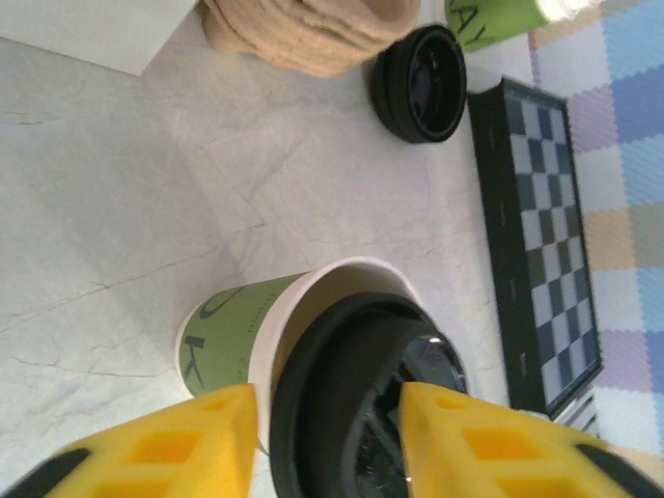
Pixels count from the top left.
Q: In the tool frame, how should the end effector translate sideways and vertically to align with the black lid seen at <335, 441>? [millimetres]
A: right 2 millimetres; down 26 millimetres
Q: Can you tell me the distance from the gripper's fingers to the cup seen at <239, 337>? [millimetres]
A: 67 millimetres
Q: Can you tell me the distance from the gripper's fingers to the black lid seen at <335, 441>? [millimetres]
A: 28 millimetres
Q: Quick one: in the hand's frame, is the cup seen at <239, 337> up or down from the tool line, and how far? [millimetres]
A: down 23 millimetres
